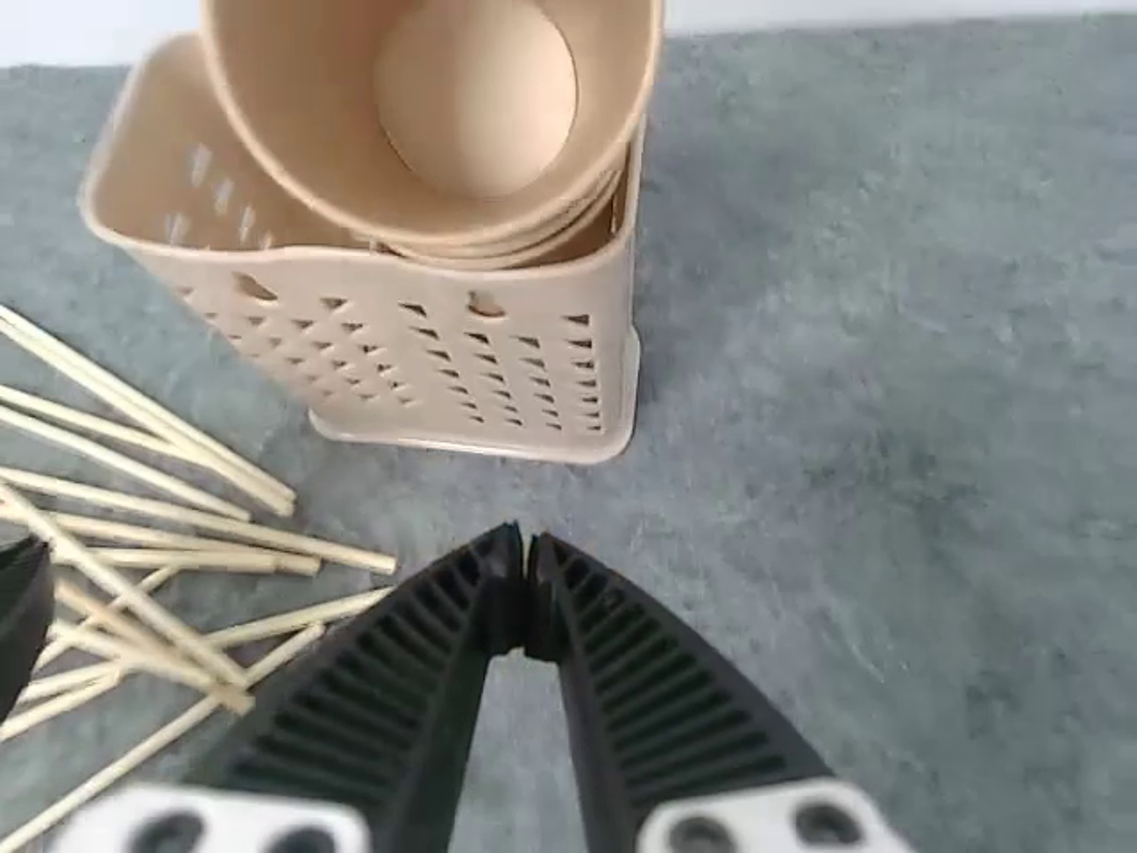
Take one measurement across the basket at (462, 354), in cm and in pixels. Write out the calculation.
True span: about 14.8 cm
Edges: (80, 197), (629, 316)
Apparent span = sqrt((629 - 80)^2 + (316 - 197)^2) = 562 px
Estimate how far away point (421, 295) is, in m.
0.21
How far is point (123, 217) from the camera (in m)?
0.22
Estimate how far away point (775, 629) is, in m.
0.31
